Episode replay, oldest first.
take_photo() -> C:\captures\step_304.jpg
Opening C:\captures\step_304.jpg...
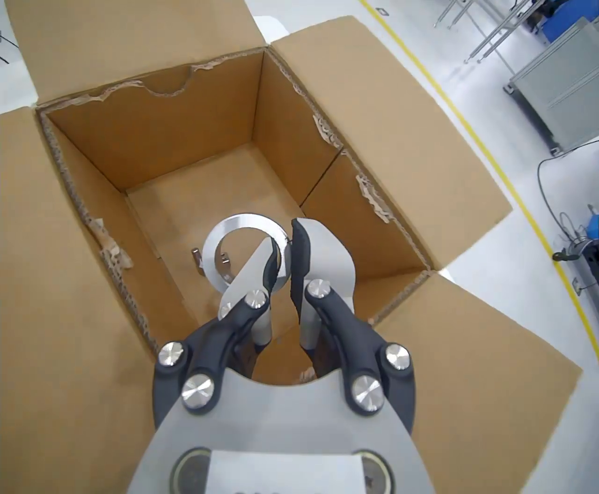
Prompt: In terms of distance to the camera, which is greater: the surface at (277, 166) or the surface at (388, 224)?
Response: surface at (277, 166)

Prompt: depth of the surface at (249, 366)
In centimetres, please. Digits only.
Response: 8.6

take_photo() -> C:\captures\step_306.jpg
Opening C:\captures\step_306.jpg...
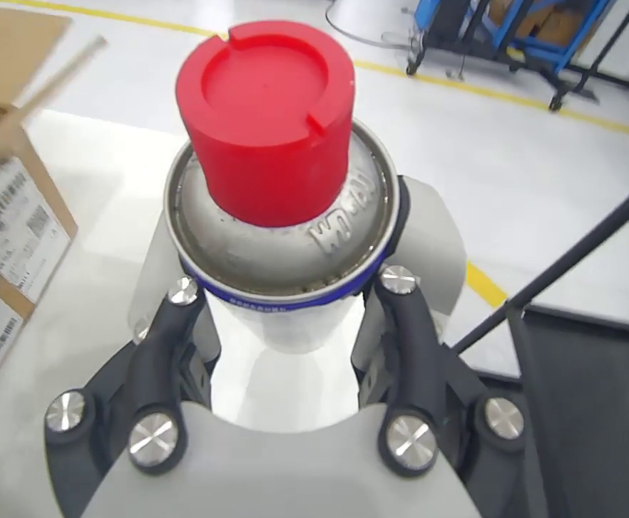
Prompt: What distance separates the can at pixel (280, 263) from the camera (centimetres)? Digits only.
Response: 8.6

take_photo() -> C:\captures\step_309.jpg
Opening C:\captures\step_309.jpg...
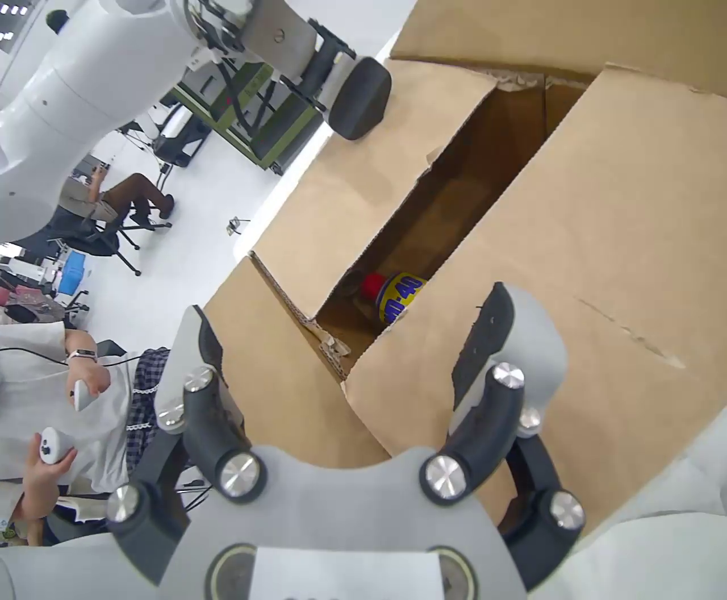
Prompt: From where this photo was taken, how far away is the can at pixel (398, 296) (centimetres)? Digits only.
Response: 28.1

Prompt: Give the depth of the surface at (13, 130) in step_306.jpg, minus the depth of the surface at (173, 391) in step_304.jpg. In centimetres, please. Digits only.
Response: 16.2

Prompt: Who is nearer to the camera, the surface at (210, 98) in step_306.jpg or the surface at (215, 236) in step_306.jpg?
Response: surface at (210, 98) in step_306.jpg

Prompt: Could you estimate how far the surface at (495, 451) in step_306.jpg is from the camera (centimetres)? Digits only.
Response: 7.1

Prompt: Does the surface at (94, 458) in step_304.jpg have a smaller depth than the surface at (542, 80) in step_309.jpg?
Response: yes

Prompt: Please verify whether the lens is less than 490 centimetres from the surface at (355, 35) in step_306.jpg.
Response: yes

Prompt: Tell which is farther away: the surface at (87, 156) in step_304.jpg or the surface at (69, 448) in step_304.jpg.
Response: surface at (87, 156) in step_304.jpg

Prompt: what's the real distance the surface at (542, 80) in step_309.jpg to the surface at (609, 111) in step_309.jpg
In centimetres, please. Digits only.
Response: 5.3

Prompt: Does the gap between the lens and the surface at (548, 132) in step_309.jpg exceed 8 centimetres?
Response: yes

